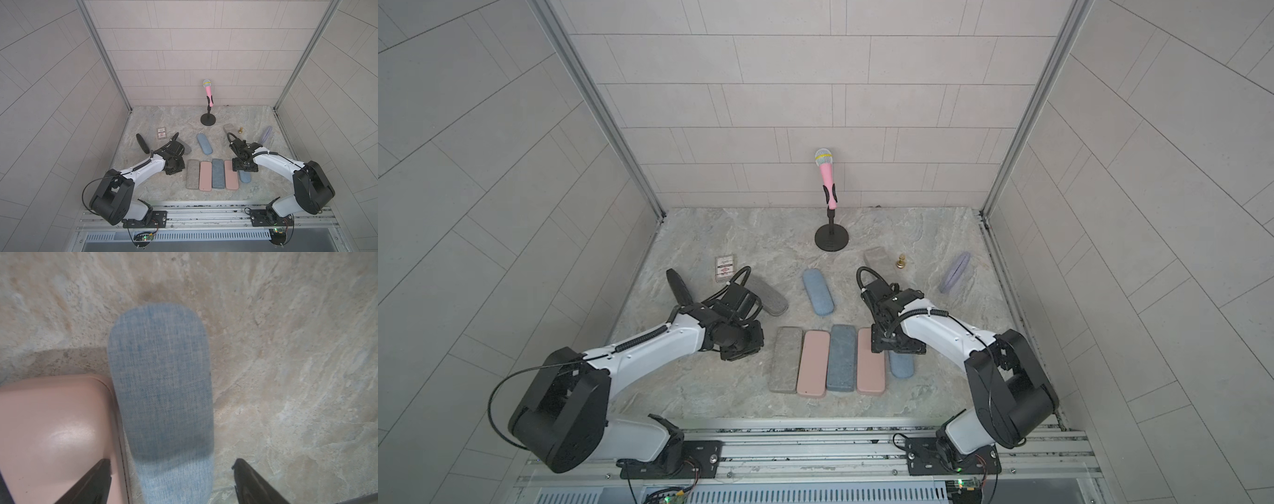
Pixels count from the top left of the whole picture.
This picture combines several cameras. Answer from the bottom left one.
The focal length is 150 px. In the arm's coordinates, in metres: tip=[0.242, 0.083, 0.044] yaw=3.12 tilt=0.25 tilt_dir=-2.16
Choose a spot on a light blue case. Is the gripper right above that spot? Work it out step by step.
Light blue case: pixel (160, 378)
Spot straight below the gripper: (171, 462)
Gap right in the image ≈ -0.007 m
Gap up in the image ≈ 0.053 m
Image right, in the arm's axes = (cos(yaw), sin(yaw)) = (cos(3.12), sin(3.12)) = (-1.000, 0.022)
Image up, in the arm's axes = (-sin(yaw), cos(yaw)) = (-0.022, -1.000)
Move = gap right × image right + gap up × image up = -0.007 × (-1.000, 0.022) + 0.053 × (-0.022, -1.000) = (0.006, -0.053) m
Target = tip + move = (0.242, 0.083) + (0.006, -0.053) = (0.248, 0.030) m
Distance to move = √(0.006² + (-0.053)²) = 0.053 m
Lined up (within 0.02 m)? 0.053 ≥ 0.02, so no
